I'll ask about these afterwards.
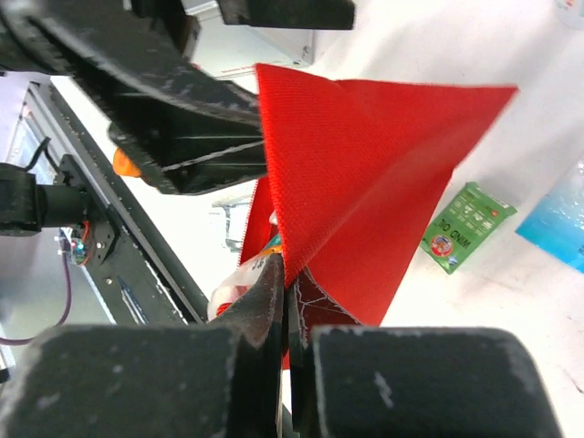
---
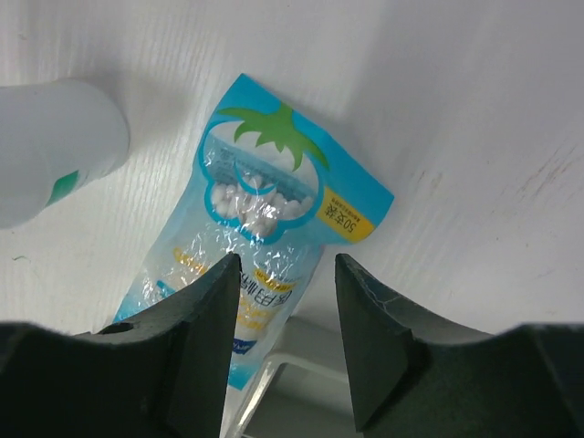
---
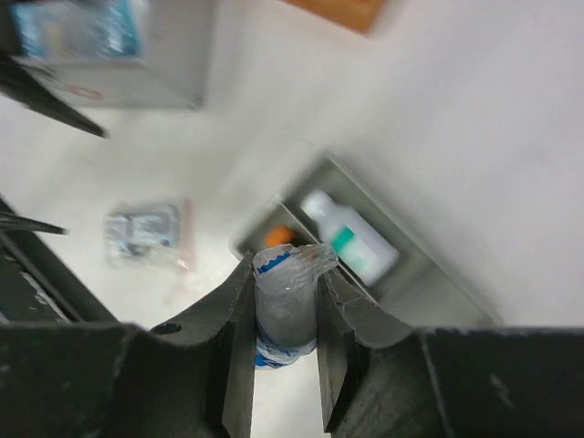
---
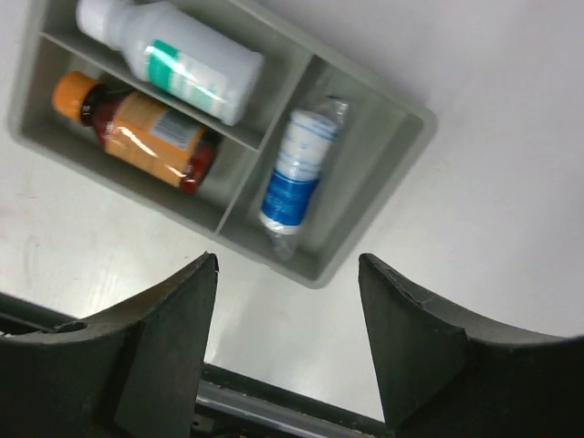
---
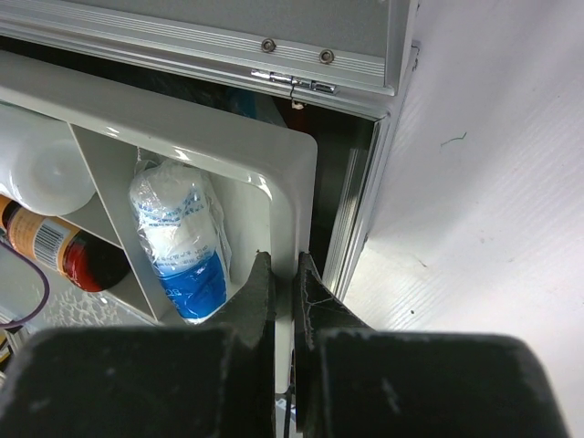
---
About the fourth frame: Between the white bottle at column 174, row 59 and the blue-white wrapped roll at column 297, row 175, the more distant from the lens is the blue-white wrapped roll.
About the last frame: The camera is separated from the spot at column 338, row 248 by 0.17 m.
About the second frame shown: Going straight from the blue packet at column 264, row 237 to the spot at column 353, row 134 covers 0.06 m.
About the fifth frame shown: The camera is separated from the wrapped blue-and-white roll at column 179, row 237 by 0.15 m.
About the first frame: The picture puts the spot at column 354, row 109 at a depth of 0.13 m.
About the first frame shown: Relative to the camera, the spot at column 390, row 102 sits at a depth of 0.14 m.
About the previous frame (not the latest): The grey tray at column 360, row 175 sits 0.26 m from the camera.
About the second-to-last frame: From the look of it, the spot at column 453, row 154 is 0.25 m from the camera.
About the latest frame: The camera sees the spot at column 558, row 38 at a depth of 0.18 m.
